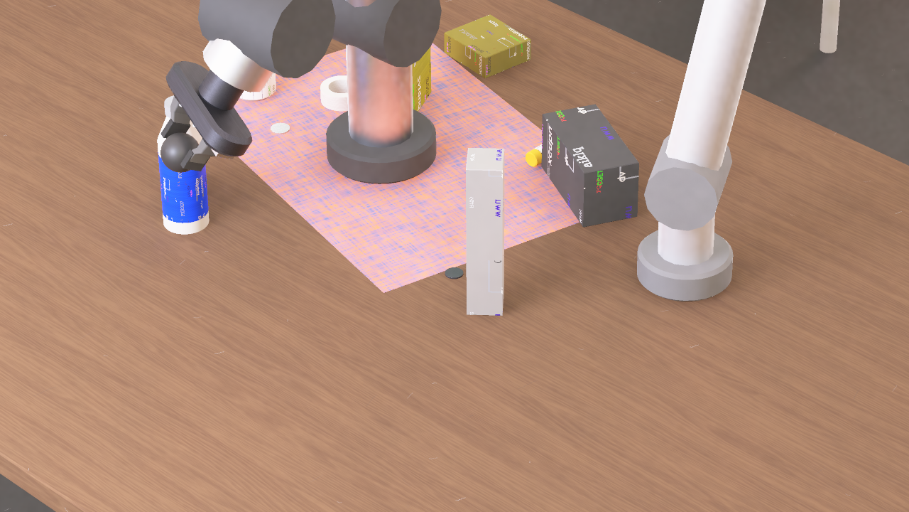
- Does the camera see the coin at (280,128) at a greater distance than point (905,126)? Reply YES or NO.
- NO
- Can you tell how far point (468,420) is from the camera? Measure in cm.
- about 300cm
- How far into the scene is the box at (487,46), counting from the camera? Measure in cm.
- about 357cm
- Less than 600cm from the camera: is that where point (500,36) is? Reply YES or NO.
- YES
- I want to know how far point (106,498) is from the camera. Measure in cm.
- about 290cm
